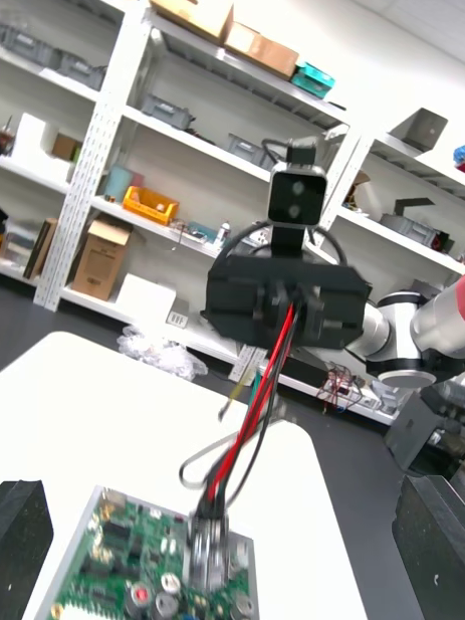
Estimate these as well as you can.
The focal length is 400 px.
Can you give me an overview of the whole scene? This looks like a workshop or lab with a white table in the foreground, where a green circuit board sits below a dark device with red and black wires. Parts of a white and grey robot arm are on the right. Behind the table, tall light-coloured shelves hold cardboard boxes, grey bins, an orange bin and assorted equipment.
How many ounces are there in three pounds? There are 48 ounces in three pounds.
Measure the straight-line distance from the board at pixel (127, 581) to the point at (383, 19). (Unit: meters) 3.26
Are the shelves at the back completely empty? No, they hold boxes, bins and other items.
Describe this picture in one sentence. A bundle of red and black wires with a connector hangs over a green circuit board on a white table, with a robot arm and storage shelves behind.
